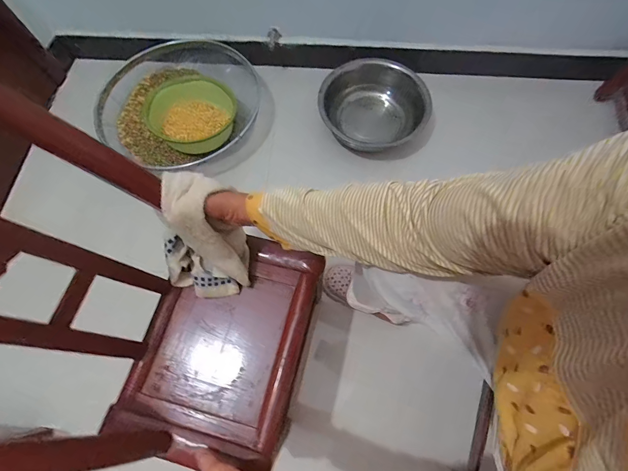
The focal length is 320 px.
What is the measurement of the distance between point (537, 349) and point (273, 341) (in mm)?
390

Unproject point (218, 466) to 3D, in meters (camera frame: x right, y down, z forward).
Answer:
(-0.120, 0.291, 0.404)

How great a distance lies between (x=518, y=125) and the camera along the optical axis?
1251 mm

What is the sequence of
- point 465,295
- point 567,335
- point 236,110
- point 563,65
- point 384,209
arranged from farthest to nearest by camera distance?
1. point 563,65
2. point 236,110
3. point 465,295
4. point 384,209
5. point 567,335

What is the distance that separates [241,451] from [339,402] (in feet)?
1.173

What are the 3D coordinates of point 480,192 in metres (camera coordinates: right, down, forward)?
(0.146, -0.038, 0.283)

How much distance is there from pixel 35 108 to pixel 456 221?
0.435 meters

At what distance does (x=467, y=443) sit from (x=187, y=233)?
744 mm

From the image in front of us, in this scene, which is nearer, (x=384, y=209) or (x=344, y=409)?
(x=384, y=209)

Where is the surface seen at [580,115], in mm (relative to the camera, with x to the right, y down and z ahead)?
(1012, -455, 1216)

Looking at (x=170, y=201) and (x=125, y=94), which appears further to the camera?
(x=125, y=94)

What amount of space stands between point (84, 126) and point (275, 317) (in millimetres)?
1239

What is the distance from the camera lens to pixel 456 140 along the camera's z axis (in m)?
1.304

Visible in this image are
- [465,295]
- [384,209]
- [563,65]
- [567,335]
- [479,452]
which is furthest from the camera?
[563,65]

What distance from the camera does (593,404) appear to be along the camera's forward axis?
0.214 metres

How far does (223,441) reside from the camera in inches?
19.13

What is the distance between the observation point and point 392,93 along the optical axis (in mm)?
1040

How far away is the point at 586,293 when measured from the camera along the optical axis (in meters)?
0.222

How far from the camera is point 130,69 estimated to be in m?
1.142

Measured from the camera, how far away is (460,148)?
1.356 metres

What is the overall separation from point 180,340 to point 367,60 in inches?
38.49

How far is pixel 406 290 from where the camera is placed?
17.49 inches

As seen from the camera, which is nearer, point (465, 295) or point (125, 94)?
point (465, 295)
